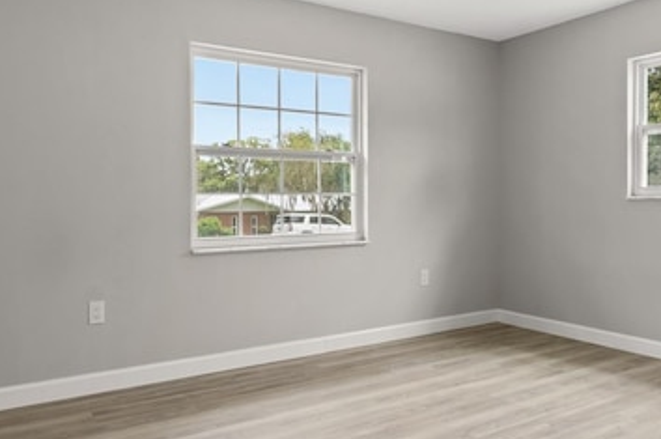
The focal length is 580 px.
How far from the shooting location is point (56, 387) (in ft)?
10.4

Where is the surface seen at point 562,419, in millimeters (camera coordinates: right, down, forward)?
(1165, 1004, 2914)

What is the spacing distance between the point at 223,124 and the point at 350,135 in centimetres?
105

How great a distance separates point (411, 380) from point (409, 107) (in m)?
2.19

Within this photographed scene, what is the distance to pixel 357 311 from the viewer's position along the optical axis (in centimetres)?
437

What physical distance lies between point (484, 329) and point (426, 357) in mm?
1050

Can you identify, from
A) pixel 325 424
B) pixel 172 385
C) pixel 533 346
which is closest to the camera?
pixel 325 424

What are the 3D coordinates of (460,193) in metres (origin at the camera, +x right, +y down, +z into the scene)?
(1.11, -0.22, 4.97)

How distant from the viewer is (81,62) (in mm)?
3237

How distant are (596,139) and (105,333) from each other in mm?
3723

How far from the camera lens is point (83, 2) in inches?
128

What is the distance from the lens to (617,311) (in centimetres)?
430

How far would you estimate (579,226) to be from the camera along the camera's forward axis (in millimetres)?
4568

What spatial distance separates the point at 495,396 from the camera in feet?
10.7

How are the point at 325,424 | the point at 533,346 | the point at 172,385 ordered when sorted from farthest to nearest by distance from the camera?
the point at 533,346, the point at 172,385, the point at 325,424

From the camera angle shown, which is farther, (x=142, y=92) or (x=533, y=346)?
(x=533, y=346)

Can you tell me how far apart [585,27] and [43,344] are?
4.34 meters

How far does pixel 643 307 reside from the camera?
4.13 meters

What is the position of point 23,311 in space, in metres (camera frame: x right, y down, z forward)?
(-1.65, 0.49, 3.08)

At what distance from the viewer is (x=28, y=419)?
2.89 m

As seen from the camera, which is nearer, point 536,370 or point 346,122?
point 536,370

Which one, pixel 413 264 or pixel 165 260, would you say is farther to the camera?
pixel 413 264

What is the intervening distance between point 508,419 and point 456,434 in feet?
1.18
